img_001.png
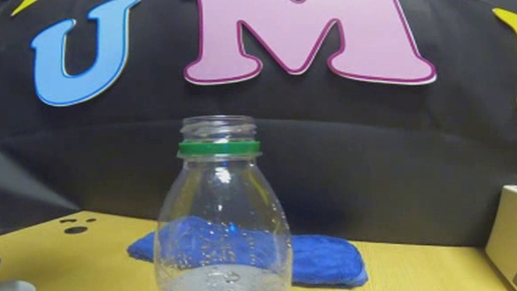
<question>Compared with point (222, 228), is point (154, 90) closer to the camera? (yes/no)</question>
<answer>no</answer>
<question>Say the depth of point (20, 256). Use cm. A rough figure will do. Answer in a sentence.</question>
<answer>The depth of point (20, 256) is 28 centimetres.</answer>
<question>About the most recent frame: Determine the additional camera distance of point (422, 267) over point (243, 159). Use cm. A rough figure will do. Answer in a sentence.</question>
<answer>Along the optical axis, point (422, 267) is offset behind point (243, 159) by 19 centimetres.</answer>
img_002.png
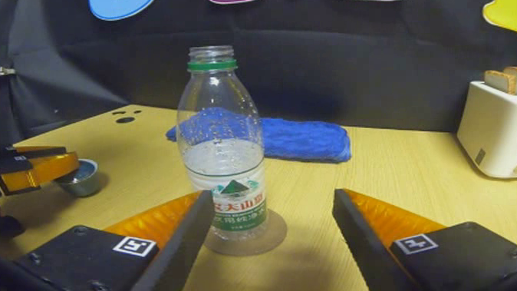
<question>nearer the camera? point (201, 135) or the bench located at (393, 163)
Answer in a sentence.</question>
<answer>Of point (201, 135) and the bench located at (393, 163), nearest the camera position is point (201, 135).</answer>
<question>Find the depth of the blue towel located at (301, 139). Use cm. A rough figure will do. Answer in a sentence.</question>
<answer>Seen from the camera, the blue towel located at (301, 139) lies at a depth of 39 centimetres.</answer>
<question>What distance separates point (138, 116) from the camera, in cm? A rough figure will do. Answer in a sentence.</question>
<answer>The distance between the lens and point (138, 116) is 56 centimetres.</answer>
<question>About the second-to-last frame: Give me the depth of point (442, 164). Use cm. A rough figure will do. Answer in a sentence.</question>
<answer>Looking through the camera, point (442, 164) is about 37 centimetres away.</answer>
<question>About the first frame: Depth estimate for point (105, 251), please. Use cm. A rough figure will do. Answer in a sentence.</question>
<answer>Seen from the camera, point (105, 251) lies at a depth of 34 centimetres.</answer>
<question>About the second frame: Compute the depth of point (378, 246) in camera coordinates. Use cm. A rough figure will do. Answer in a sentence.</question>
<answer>The camera sees point (378, 246) at a depth of 8 centimetres.</answer>
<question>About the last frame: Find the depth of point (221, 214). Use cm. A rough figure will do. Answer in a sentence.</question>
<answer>Point (221, 214) appears at a camera distance of 18 centimetres.</answer>
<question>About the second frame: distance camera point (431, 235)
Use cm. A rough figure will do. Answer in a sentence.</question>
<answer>Seen from the camera, point (431, 235) lies at a depth of 7 centimetres.</answer>
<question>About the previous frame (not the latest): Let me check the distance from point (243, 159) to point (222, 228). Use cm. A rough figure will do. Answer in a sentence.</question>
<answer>A string stretched from point (243, 159) to point (222, 228) would measure 3 centimetres.</answer>
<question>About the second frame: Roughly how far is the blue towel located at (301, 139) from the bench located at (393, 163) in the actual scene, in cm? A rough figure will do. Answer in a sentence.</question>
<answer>In the real scene, the blue towel located at (301, 139) and the bench located at (393, 163) are separated by 16 centimetres, point to point.</answer>
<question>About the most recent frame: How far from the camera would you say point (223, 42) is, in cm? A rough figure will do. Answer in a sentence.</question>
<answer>Measured from the camera, point (223, 42) is 44 centimetres away.</answer>
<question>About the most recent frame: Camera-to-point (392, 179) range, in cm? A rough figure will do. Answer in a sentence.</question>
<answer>From where the picture was taken, point (392, 179) is about 29 centimetres away.</answer>
